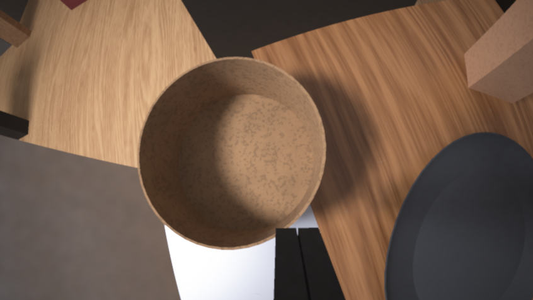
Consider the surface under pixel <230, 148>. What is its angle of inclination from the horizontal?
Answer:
0 deg
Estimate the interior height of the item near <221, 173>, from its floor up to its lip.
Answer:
2.4 inches
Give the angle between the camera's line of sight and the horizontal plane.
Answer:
78 deg
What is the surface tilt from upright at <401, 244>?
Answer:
62 deg
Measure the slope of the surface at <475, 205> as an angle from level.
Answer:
0 deg
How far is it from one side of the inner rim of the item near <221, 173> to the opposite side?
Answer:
5.0 inches
